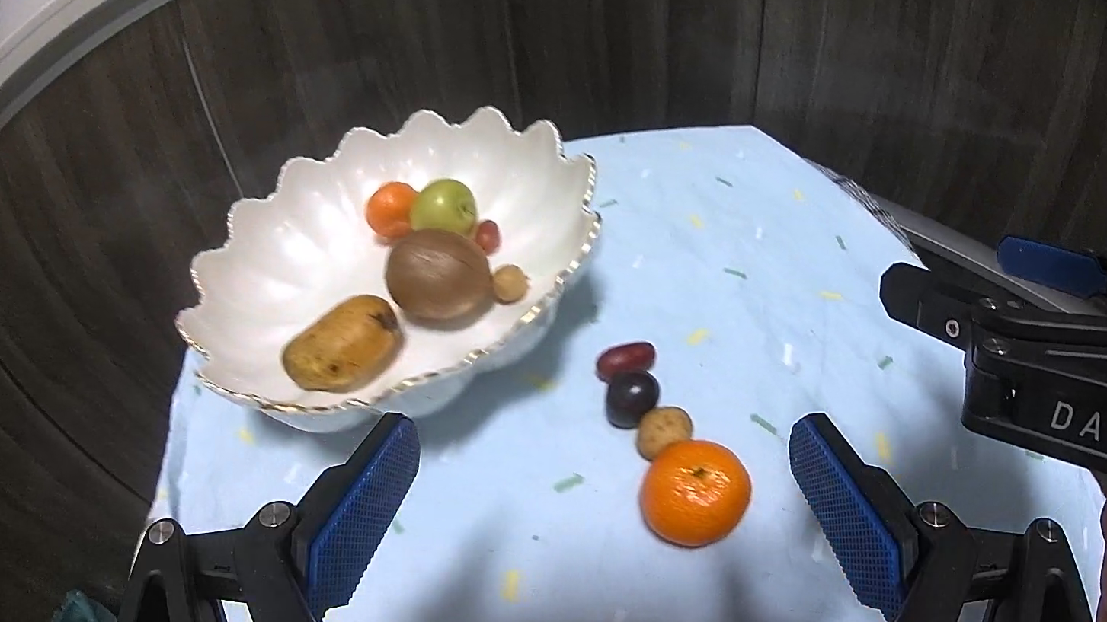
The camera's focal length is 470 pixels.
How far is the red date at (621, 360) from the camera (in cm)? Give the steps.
Physical size: about 3.4 cm
Edge pixels: (596, 369), (655, 350)
Apparent size = sqrt((655 - 596)^2 + (369 - 350)^2) = 62 px
Depth = focal length * physical size / apparent size = 470 * 3.4 / 62 = 25.8 cm
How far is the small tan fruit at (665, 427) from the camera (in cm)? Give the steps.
Physical size: about 2.7 cm
Edge pixels: (636, 444), (688, 415)
Apparent size = sqrt((688 - 636)^2 + (444 - 415)^2) = 60 px
Depth = focal length * physical size / apparent size = 470 * 2.7 / 60 = 21.1 cm
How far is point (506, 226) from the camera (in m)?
0.337
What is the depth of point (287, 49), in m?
0.377
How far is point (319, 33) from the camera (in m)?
0.400
